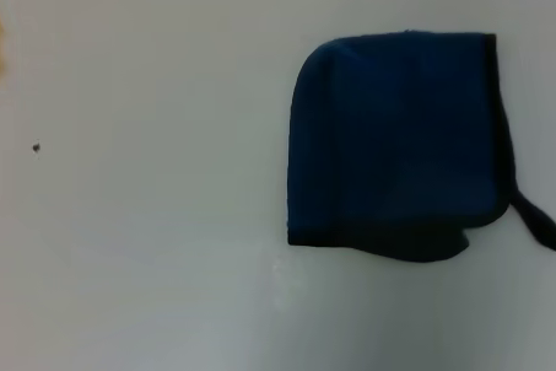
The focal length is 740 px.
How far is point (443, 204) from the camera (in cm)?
41.6
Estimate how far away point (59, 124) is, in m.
0.418
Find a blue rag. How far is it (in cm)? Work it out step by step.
Pixel: (399, 141)
Opposite edges: (425, 32), (425, 262)
Size in the image = 262 - 32 = 230 px
Real size: about 13.4 cm
Depth = focal length * real size / size in the image = 740 * 13.4 / 230 = 43.1 cm
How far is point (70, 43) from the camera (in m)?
0.423
